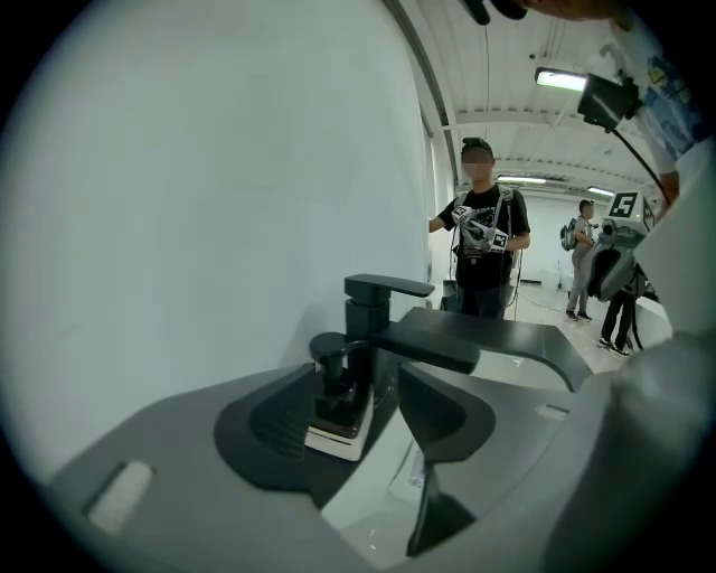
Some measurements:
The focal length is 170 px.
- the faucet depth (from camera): 18.4 centimetres
